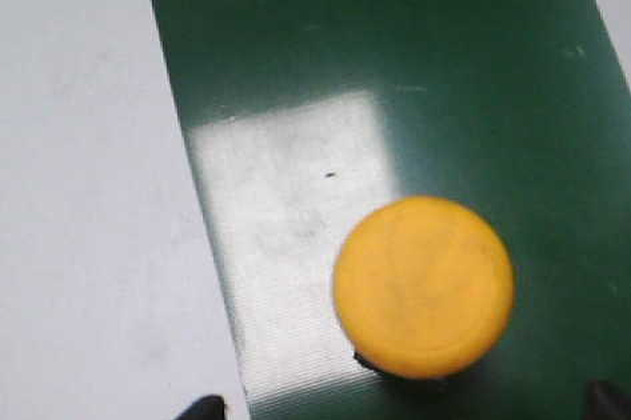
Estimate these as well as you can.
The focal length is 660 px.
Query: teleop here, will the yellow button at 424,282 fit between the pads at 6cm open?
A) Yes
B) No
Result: A
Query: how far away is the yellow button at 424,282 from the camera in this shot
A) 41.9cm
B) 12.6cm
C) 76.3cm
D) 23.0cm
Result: B
